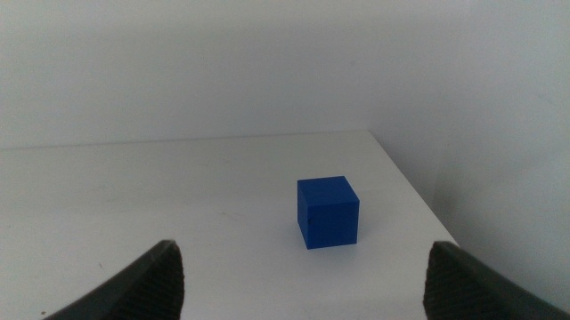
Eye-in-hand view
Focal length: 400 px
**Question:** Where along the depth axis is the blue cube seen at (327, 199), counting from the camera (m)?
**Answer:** 0.385 metres.

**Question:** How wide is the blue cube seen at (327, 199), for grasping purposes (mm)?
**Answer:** Somewhere near 62 millimetres.

